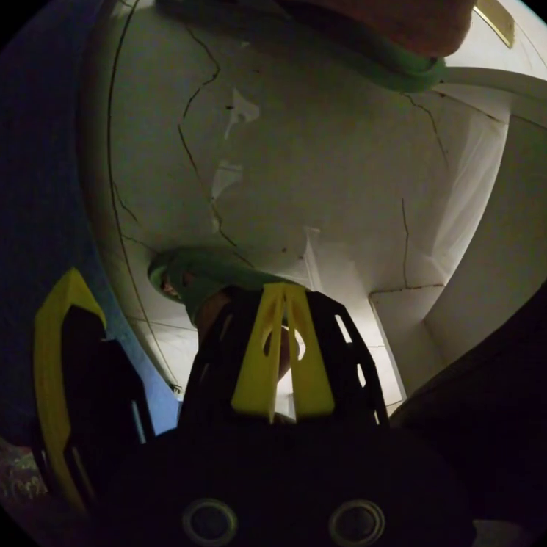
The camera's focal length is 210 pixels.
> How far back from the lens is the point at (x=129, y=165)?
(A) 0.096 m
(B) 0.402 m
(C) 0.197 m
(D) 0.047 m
C
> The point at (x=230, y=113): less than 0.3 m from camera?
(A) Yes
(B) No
A
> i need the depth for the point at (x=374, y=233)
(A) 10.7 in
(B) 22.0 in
A
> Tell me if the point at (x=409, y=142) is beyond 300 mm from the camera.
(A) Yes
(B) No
B
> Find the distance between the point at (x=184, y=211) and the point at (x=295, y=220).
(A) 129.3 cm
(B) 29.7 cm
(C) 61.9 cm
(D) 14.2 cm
D
